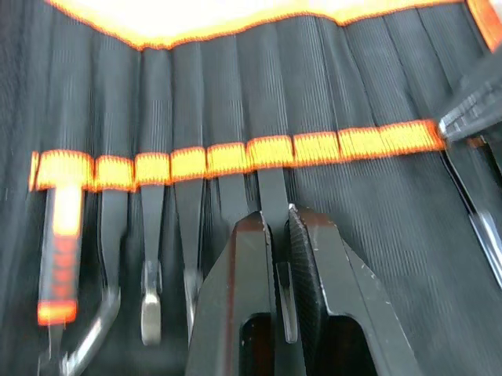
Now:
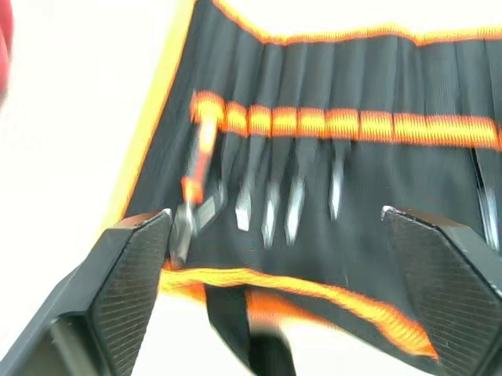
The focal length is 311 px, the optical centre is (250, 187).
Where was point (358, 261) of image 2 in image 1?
hidden
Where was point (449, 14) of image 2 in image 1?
out of view
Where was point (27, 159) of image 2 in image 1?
out of view
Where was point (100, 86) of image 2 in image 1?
out of view
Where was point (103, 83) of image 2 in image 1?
out of view
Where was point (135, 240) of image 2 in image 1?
on the gripper
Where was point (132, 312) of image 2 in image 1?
on the gripper
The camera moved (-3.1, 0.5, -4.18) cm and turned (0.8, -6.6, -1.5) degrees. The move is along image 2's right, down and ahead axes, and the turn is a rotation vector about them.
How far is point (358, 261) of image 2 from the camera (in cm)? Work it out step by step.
Same point in image 1: hidden, so can't triangulate
Depth by eye: about 13.5 cm
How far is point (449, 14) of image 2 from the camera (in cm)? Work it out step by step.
Same point in image 1: out of view, so can't triangulate
Depth by eye: about 17.9 cm
